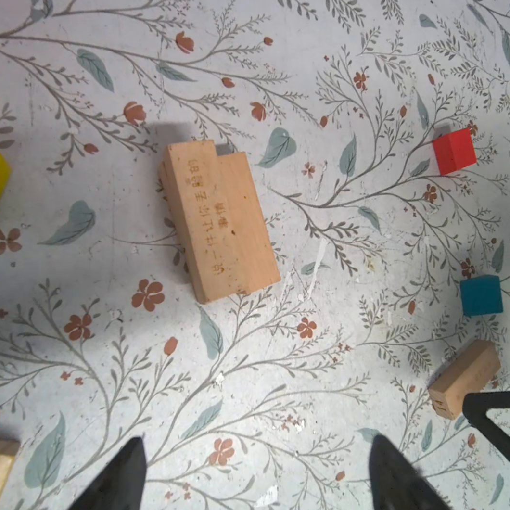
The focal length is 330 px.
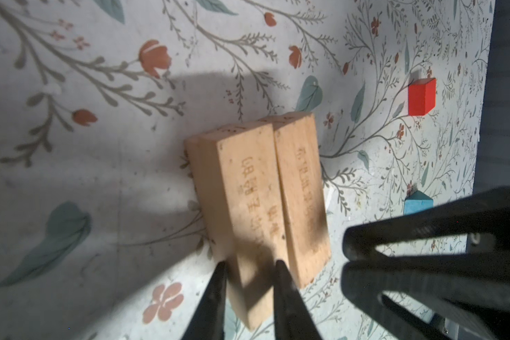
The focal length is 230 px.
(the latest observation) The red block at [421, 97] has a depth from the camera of 23.0 centimetres.
